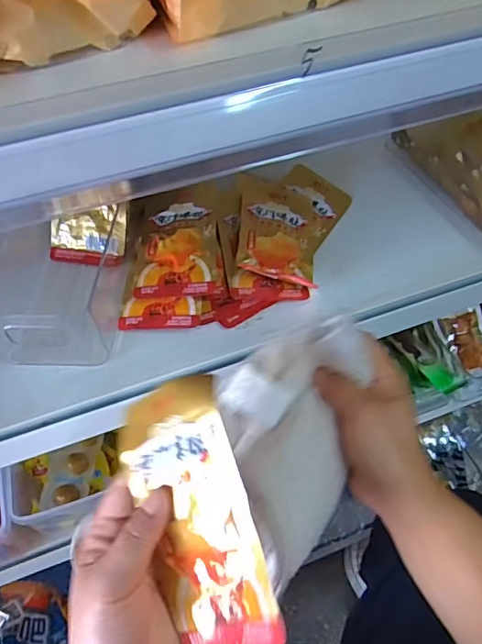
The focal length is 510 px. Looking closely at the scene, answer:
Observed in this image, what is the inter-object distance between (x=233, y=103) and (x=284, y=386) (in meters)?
0.195

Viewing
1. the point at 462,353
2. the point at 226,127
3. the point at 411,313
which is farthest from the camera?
the point at 462,353

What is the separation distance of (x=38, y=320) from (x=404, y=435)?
34.5 cm

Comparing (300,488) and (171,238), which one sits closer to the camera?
(300,488)

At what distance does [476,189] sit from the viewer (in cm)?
54.1

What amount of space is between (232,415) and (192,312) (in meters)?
0.133

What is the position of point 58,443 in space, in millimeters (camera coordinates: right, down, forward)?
(-160, 106, 446)

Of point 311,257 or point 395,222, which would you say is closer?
point 311,257

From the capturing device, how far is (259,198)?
55.5cm

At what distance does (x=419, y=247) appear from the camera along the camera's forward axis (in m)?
0.544

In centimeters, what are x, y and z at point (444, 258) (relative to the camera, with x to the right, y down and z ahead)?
(21.3, -6.7, 53.1)

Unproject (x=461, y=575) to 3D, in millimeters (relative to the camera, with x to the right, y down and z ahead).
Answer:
(135, 155, 311)

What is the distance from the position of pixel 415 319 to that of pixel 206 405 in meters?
0.299

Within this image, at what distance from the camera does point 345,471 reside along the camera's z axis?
0.352 m

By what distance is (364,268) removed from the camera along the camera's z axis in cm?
52.9

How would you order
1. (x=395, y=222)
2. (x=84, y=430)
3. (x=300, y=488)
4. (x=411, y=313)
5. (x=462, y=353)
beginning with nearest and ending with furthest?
(x=300, y=488)
(x=84, y=430)
(x=411, y=313)
(x=395, y=222)
(x=462, y=353)

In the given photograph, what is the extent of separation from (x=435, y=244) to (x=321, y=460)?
30.8cm

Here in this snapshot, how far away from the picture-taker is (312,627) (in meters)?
0.977

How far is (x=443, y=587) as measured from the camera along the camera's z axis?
1.040 ft

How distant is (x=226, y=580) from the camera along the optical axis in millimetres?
272

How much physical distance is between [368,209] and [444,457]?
63.3cm

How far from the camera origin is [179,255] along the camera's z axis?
1.623ft

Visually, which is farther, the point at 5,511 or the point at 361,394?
the point at 5,511
